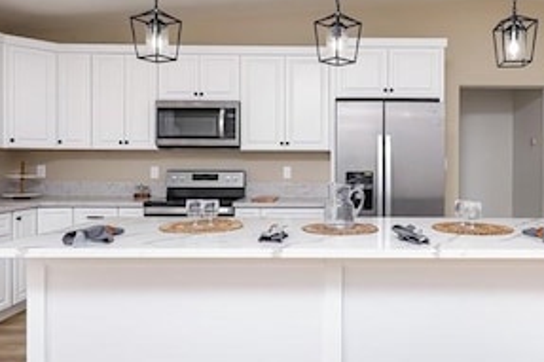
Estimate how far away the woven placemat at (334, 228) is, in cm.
237.1
